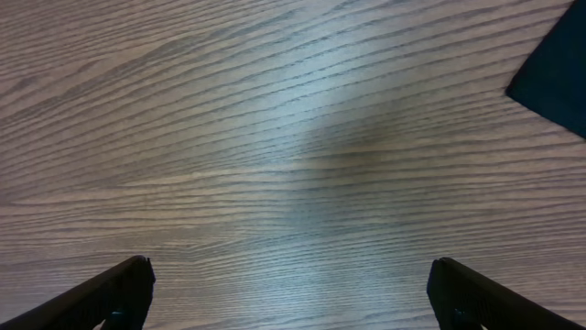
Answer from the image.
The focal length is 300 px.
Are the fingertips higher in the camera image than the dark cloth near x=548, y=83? No.
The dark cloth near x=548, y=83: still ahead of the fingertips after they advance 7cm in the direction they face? Yes.
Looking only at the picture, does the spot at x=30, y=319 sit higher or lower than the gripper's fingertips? In the picture, the spot at x=30, y=319 appears lower than the gripper's fingertips.
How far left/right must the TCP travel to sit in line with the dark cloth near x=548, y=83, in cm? Should be 19.2cm right.
